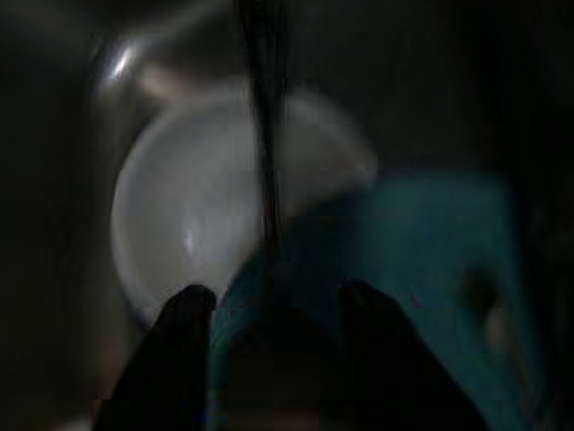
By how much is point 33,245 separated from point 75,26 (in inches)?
6.85

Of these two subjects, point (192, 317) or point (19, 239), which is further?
point (19, 239)

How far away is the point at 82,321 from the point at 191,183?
118 millimetres

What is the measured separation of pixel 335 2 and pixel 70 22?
19.7cm

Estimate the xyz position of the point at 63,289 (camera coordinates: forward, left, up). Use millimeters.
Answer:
(375, 147, -49)

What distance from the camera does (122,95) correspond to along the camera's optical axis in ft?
1.454

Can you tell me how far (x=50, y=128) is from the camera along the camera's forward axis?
1.314 feet

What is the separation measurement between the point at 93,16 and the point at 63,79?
0.056m

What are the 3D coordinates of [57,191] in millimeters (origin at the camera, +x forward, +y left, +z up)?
(394, 160, 17)

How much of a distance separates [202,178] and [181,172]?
0.045 ft

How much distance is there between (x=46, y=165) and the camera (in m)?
0.391

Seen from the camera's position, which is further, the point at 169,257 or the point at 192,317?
the point at 169,257

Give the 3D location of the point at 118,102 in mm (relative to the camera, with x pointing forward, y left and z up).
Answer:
(442, 132, 88)

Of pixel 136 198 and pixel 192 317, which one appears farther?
pixel 136 198

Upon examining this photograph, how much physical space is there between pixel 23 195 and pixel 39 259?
0.044 metres

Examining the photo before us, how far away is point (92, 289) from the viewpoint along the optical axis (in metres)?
0.391

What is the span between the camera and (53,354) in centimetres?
35.5

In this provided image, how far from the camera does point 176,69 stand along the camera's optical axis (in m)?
0.444

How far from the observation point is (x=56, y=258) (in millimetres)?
378

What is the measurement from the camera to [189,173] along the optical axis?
36.1cm

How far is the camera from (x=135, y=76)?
0.445 metres
